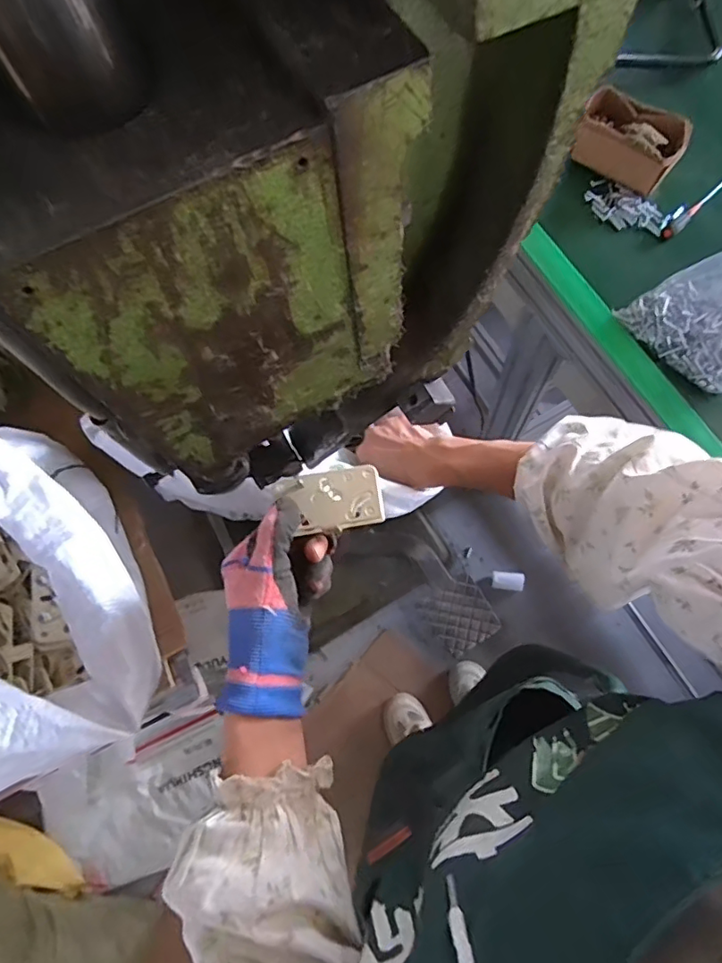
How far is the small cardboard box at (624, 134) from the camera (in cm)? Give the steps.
Edge pixels: (580, 118), (680, 160)
True span ≈ 15.5 cm
Span in pixels = √((680 - 580)² + (160 - 118)²) = 108 px
Focal length ≈ 550 px
Depth = focal length · true span / span in pixels = 550 · 15.5 / 108 = 78.9 cm
